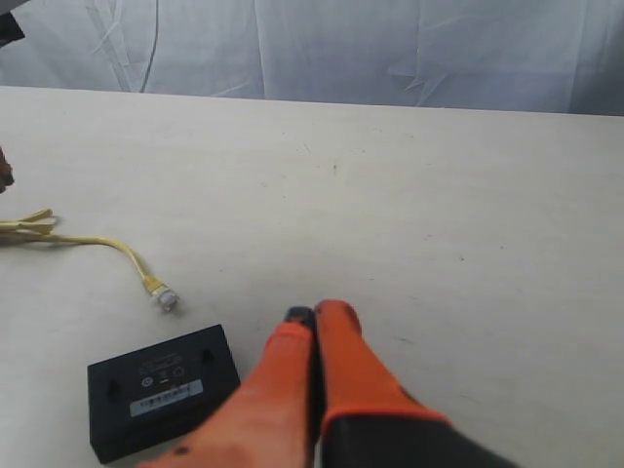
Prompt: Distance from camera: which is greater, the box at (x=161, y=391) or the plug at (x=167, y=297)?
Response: plug

